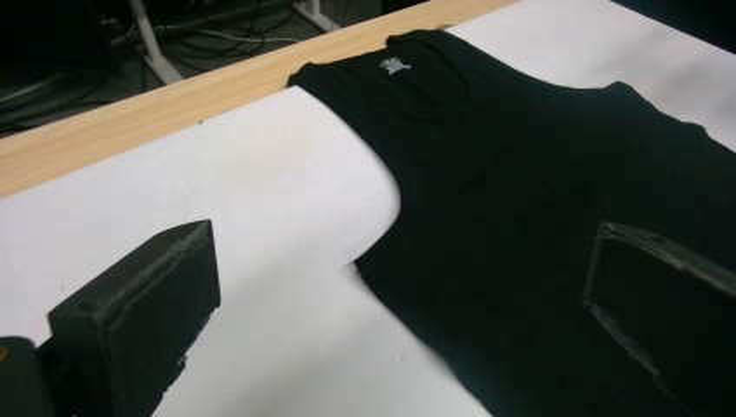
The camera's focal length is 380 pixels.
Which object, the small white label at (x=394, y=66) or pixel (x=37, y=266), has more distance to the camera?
It's the small white label at (x=394, y=66).
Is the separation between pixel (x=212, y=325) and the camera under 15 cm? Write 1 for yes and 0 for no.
0
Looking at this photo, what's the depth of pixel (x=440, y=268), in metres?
Estimated at 0.251 m.
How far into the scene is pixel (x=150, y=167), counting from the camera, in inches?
Its depth is about 11.3 in.
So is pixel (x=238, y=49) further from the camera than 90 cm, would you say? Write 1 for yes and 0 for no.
1
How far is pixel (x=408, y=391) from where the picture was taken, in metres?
Around 0.205 m.
